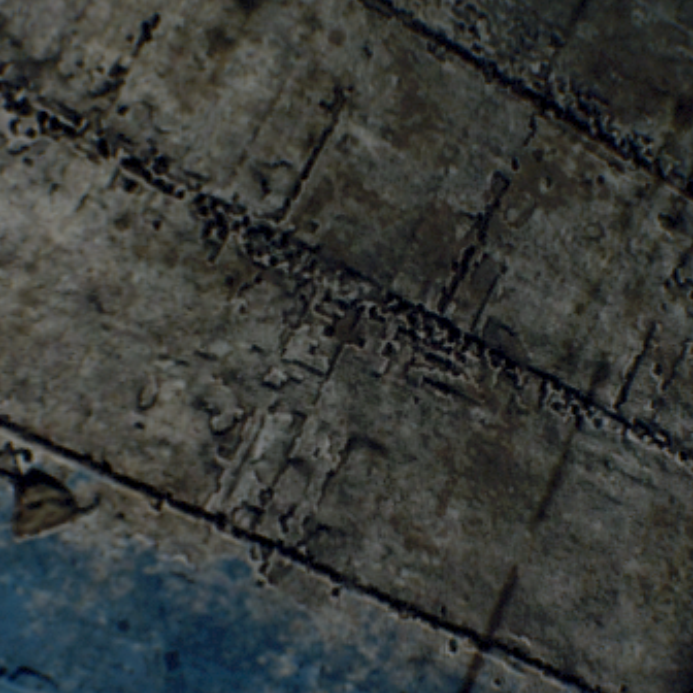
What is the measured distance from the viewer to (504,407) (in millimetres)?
860

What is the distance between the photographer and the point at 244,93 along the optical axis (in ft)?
2.79

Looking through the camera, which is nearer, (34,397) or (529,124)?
(34,397)

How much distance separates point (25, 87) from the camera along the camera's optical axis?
0.83 metres

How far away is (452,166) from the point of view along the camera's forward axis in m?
0.87

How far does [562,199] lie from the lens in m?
0.88

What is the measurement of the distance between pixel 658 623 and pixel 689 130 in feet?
2.24

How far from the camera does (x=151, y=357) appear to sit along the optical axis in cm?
82

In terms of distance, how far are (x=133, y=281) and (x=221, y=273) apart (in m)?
0.10

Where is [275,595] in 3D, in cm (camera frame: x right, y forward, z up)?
(-8, 81, -31)

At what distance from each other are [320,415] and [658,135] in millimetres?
600

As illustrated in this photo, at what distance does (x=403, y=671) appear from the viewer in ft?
2.70

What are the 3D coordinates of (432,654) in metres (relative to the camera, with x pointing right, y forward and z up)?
(0.11, 0.83, -0.39)

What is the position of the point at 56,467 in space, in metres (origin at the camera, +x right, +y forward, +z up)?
(-0.33, 0.80, -0.14)

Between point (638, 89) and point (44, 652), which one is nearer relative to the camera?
point (44, 652)

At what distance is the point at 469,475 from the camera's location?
85cm

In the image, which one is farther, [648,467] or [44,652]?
[648,467]

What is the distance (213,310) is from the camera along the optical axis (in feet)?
2.73

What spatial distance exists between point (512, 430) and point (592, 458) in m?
0.12

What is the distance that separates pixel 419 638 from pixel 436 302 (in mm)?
432

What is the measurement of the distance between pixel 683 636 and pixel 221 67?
0.97m
